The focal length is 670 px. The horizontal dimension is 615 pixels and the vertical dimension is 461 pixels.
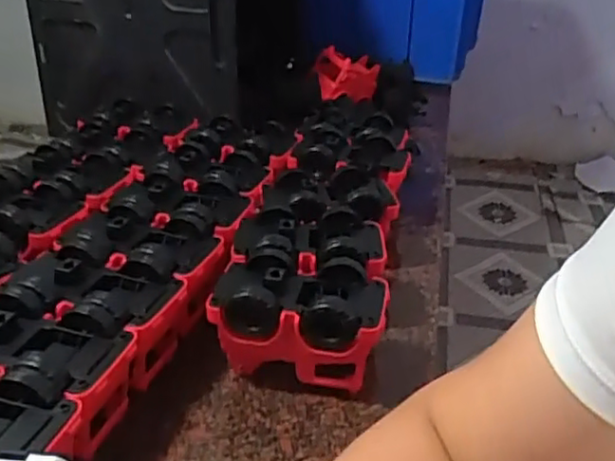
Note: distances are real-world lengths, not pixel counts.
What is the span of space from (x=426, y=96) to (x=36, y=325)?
3.236ft

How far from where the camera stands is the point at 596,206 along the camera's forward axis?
2364mm

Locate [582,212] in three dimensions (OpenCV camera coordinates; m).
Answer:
(0.963, -0.065, 2.310)

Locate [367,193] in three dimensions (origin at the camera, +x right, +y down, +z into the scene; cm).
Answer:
(6.9, -4.2, 75.7)

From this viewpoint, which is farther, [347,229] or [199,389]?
[347,229]

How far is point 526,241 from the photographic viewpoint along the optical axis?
221.2 centimetres

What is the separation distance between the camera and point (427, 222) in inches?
36.48

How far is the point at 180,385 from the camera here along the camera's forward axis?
64.9 cm

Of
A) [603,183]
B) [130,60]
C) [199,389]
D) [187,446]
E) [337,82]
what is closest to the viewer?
[187,446]

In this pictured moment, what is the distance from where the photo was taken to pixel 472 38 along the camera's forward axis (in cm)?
157.3

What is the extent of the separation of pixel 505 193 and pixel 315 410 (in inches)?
79.96

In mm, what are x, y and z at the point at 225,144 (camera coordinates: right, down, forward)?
(-109, -115, 898)

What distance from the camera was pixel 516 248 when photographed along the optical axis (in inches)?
84.82

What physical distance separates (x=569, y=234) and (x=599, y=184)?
348mm

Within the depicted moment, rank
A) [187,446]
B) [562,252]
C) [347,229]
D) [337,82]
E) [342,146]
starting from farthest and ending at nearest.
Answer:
[562,252] > [337,82] > [342,146] > [347,229] > [187,446]

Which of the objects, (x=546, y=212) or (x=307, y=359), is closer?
(x=307, y=359)

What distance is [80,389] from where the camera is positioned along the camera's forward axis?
0.504 meters

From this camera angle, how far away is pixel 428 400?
346 mm

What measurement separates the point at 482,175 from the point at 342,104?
149.2 cm

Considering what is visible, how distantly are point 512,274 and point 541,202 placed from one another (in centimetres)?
50.1

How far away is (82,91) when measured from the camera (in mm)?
1106

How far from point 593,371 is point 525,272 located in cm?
183.3

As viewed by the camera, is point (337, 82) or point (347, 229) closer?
point (347, 229)
